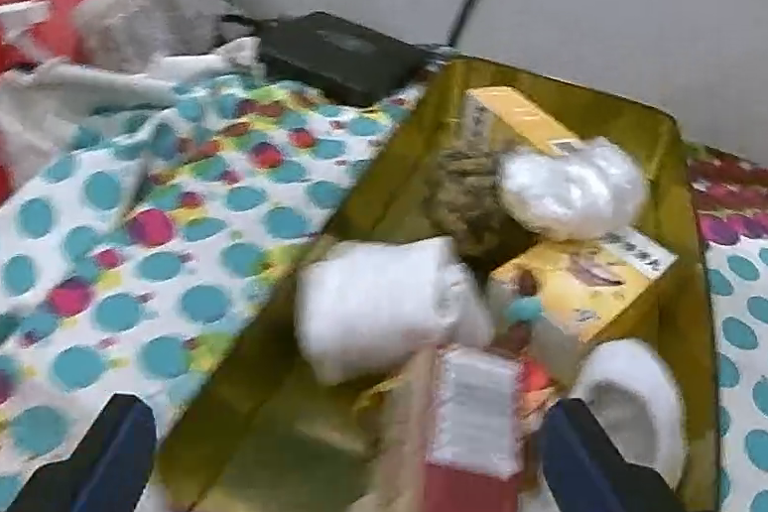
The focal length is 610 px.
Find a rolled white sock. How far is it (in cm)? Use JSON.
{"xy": [387, 307], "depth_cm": 20.4}
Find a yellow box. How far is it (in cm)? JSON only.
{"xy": [593, 279], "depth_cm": 24.3}
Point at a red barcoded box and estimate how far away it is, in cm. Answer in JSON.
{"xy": [471, 469], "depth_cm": 12.8}
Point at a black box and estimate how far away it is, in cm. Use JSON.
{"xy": [340, 53], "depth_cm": 44.7}
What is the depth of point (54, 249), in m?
0.304
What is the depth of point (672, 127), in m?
0.340
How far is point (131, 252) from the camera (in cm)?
28.9
